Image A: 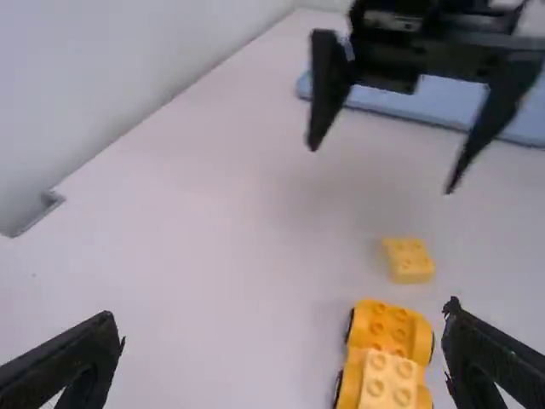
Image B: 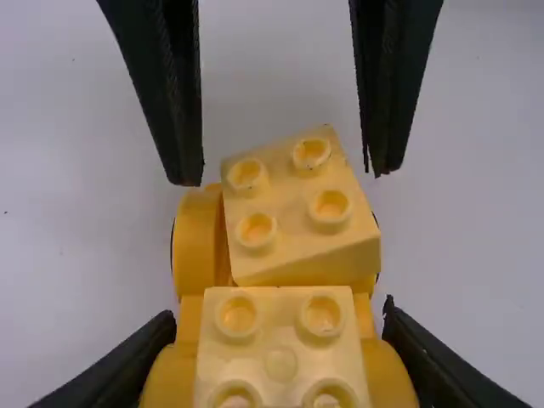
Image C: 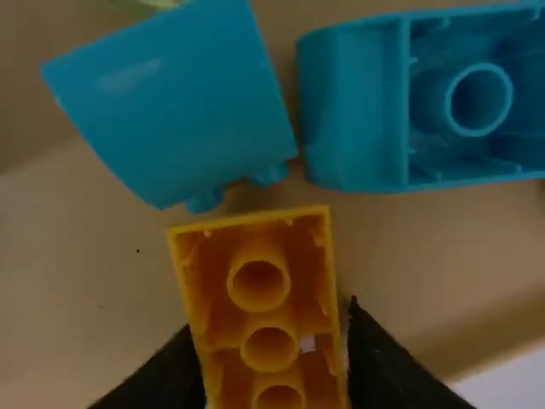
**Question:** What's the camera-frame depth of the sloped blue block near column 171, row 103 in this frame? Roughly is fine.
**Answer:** 5 centimeters

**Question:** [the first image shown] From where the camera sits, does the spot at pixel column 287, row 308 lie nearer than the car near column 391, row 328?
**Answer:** No

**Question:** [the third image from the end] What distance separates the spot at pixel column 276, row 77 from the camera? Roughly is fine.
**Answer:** 59 centimeters

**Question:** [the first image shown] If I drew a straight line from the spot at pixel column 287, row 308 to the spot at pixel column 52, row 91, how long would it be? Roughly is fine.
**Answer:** 36 centimeters

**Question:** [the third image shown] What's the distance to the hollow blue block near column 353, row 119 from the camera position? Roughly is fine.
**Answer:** 6 centimeters

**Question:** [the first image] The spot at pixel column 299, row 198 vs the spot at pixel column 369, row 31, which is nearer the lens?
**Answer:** The spot at pixel column 369, row 31

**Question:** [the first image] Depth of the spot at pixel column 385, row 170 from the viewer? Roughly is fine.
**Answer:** 41 centimeters

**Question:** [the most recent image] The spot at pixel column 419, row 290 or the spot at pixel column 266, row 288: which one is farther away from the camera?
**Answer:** The spot at pixel column 419, row 290

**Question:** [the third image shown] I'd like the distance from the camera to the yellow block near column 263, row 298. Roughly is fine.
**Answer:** 7 centimeters

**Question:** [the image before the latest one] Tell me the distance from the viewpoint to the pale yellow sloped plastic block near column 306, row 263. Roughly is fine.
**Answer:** 7 centimeters

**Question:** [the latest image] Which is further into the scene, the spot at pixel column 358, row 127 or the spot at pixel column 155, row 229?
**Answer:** The spot at pixel column 155, row 229

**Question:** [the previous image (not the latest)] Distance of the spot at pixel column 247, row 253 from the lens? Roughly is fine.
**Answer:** 7 centimeters

